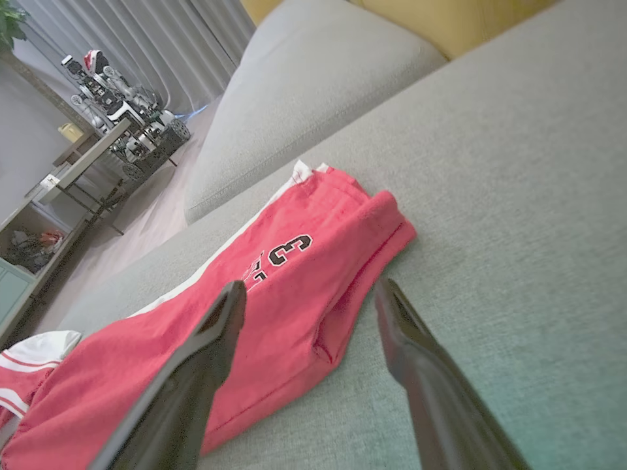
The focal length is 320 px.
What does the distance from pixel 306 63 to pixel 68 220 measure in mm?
2229

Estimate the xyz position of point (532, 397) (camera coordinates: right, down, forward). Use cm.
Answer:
(8.2, 6.1, 12.2)

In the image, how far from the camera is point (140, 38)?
2.862 m

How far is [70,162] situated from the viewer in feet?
7.866

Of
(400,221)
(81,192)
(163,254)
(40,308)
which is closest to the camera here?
(400,221)

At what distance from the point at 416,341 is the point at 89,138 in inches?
124.15

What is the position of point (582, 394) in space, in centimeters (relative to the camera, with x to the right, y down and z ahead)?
(9.6, 5.7, 11.5)

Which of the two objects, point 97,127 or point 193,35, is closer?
point 97,127

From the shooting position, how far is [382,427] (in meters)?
0.142

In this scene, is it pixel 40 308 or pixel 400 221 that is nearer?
pixel 400 221

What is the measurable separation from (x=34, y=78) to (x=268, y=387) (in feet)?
11.338

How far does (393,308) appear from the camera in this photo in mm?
91

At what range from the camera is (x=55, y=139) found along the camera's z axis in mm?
2561

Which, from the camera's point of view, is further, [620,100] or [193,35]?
[193,35]

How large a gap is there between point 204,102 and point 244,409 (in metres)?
3.586

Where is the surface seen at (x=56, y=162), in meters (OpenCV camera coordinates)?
(-1.993, -0.565, 2.417)

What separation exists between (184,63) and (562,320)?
3.594m

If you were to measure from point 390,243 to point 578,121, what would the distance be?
13.2cm

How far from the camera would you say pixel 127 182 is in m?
2.732

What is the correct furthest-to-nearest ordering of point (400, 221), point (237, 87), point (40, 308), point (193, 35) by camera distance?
point (193, 35), point (40, 308), point (237, 87), point (400, 221)

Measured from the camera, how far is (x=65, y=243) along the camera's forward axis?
6.869 feet

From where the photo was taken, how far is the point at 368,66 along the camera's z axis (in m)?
0.525

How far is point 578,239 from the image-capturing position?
14.7 centimetres
